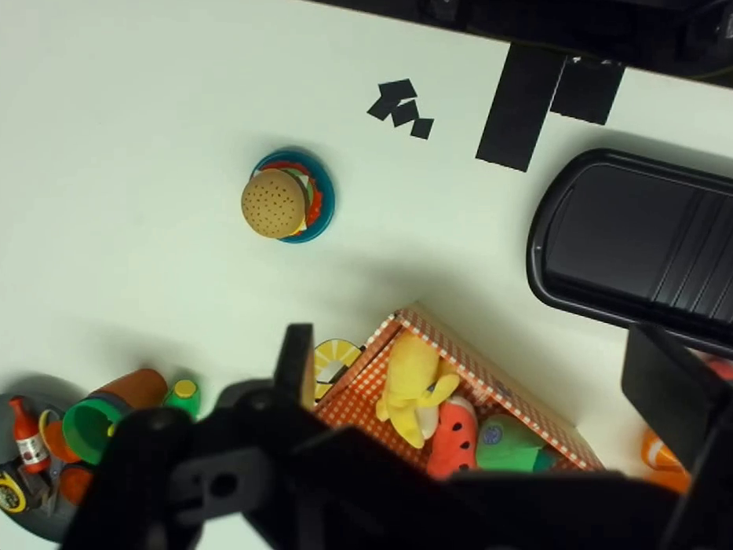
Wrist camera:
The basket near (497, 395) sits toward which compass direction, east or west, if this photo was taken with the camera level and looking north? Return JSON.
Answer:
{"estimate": "east"}
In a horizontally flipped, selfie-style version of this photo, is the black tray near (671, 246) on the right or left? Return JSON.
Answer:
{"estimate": "left"}
